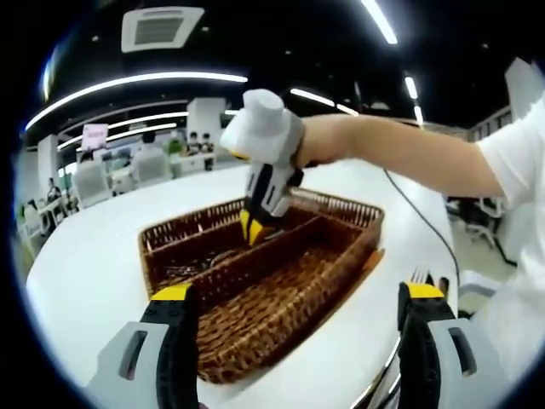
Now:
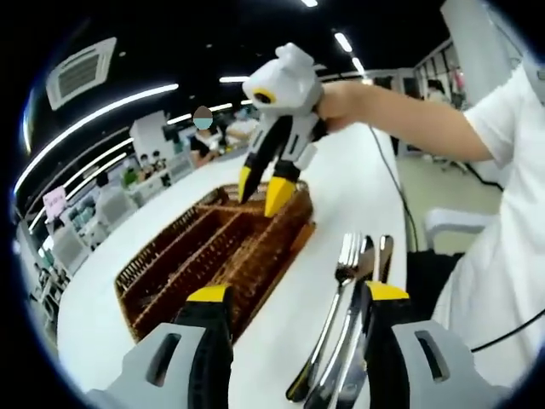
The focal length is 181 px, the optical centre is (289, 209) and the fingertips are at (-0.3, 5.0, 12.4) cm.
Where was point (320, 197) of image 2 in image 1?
[386, 227]
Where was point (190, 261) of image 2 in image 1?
[241, 255]
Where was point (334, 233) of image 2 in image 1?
[401, 263]
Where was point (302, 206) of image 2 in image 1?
[378, 230]
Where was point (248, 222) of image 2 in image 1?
[320, 229]
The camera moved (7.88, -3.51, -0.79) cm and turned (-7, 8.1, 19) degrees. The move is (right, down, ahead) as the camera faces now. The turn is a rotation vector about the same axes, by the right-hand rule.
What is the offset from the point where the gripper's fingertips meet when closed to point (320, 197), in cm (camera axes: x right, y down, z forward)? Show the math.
In image 1: (386, 227)
Lens distortion: too large to triangulate
Depth by eye ≈ 35.1 cm
Right of the camera ≈ 6.2 cm
Down from the camera ≈ -2.5 cm
Offset = (right, down, depth) − fingertips = (6.2, -2.5, 35.1) − (-0.3, 5.0, 12.4) = (6.5, -7.5, 22.7) cm
Between the fingers? no
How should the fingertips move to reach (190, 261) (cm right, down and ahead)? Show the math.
In image 1: (241, 255)
Lens distortion: too large to triangulate
Depth by eye ≈ 20.2 cm
Right of the camera ≈ -12.9 cm
Down from the camera ≈ 6.6 cm
Offset = (right, down, depth) − fingertips = (-12.9, 6.6, 20.2) − (-0.3, 5.0, 12.4) = (-12.6, 1.6, 7.8) cm
Between the fingers? no
